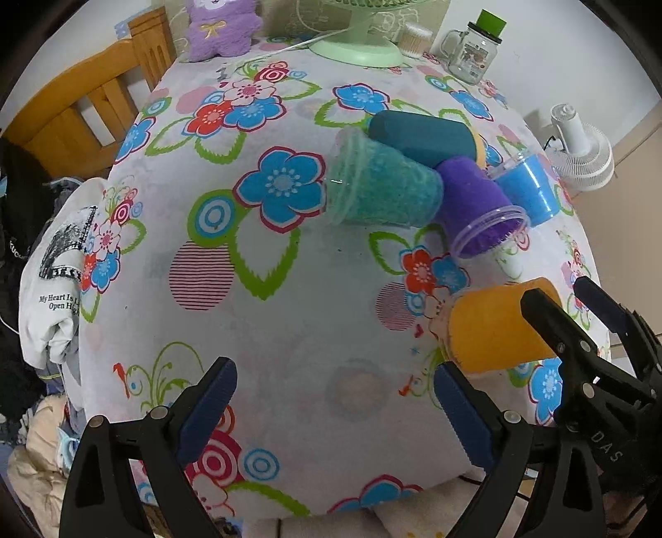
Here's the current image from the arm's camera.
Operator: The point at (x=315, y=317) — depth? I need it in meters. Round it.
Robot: 0.18 meters.
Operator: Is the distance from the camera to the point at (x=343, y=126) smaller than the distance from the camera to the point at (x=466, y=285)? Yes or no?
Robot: No.
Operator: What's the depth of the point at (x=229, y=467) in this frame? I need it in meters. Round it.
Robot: 0.14 meters.
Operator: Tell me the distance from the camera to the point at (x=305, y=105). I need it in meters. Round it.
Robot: 0.24 meters.
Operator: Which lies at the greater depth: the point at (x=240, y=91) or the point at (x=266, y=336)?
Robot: The point at (x=240, y=91).
